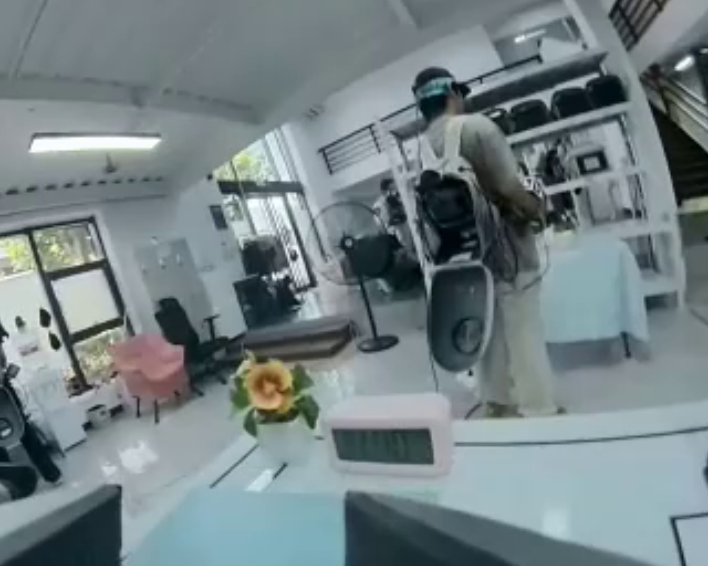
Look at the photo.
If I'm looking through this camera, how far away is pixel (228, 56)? The depth is 2496 mm.
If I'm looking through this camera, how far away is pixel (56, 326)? The depth is 2843 mm.
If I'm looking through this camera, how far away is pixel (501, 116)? The depth is 2540 mm.
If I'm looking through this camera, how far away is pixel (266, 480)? The depth is 363 mm.
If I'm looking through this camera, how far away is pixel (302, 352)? The depth is 3596 mm.
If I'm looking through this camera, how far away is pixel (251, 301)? The depth is 5062 mm.
